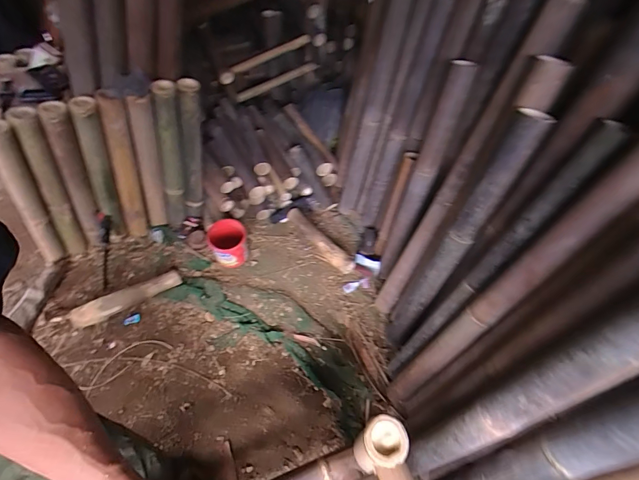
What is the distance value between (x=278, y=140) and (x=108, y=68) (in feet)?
2.45

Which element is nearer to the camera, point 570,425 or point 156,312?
point 570,425

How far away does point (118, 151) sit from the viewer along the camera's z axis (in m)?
1.17

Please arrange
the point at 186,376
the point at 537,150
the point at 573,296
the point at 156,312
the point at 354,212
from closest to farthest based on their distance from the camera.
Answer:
the point at 573,296 → the point at 537,150 → the point at 186,376 → the point at 156,312 → the point at 354,212

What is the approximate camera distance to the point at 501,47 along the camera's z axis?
2.914 ft

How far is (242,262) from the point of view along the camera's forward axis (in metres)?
1.41

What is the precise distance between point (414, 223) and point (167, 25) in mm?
968

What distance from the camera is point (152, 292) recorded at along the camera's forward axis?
1.26 meters

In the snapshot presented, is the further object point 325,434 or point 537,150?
point 325,434

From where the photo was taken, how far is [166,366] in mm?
1167

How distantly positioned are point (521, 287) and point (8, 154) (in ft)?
4.68

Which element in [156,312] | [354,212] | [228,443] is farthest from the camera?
[354,212]

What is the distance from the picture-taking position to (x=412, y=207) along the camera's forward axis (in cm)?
117.7

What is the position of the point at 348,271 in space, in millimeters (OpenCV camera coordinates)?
(114, 127, 1398)

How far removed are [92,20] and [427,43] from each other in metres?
0.96

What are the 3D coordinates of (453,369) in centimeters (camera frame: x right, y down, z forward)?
(34.1, 33.0, 89.4)

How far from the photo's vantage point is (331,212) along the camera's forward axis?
5.331 feet

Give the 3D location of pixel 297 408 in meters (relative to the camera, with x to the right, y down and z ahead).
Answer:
(-0.068, 0.530, 1.102)

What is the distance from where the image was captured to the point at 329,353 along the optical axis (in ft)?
3.93

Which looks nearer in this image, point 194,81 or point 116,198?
point 194,81

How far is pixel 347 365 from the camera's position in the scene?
1.18 meters

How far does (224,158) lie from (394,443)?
4.421ft

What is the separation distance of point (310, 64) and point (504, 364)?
179.3 cm
